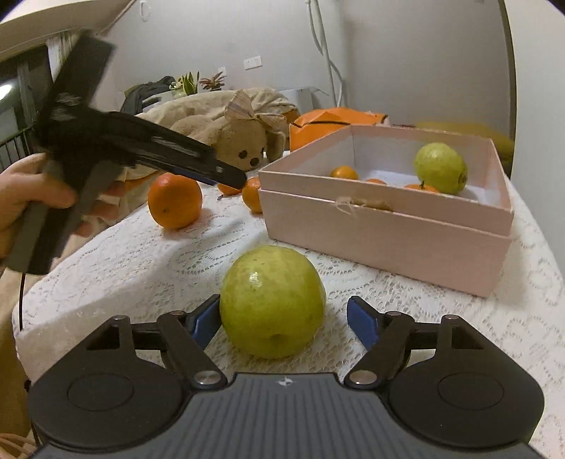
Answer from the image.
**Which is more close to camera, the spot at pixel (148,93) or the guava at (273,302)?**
the guava at (273,302)

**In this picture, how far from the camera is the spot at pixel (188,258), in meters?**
0.246 meters

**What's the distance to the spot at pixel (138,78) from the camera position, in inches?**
90.4 inches

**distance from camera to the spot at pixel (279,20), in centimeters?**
147.7 centimeters

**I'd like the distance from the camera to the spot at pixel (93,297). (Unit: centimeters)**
21.4 centimeters

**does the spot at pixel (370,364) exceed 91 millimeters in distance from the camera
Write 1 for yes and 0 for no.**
0

